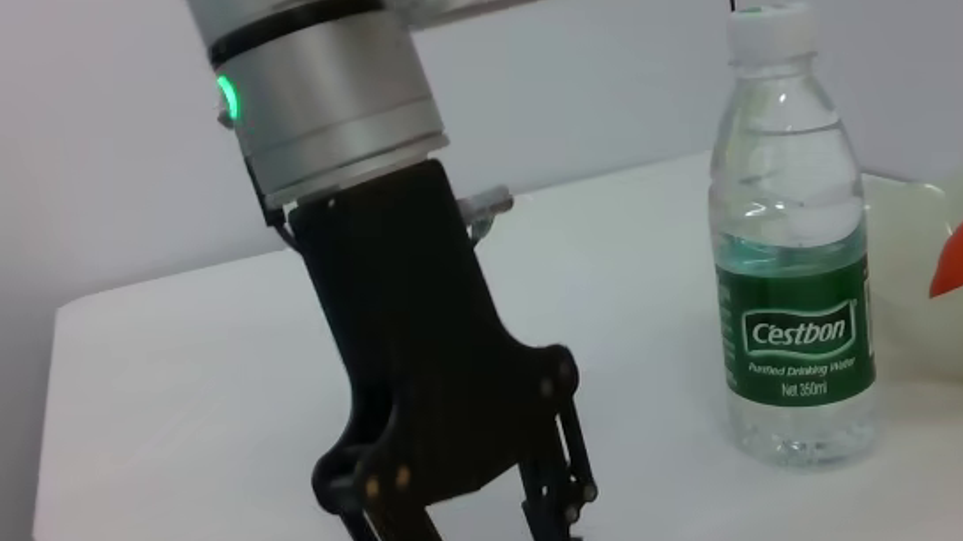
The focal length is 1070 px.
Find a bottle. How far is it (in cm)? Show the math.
Location: (787, 188)
Opposite edges: (771, 5), (806, 465)
Span in pixels = sqrt((806 - 771)**2 + (465 - 5)**2) = 461 px
Actual span ~ 17.7 cm
Depth = focal length * actual span / span in pixels = 1070 * 17.7 / 461 = 41.1 cm
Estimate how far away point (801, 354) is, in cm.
40.5
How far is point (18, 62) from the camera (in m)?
0.78
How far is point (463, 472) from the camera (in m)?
0.28
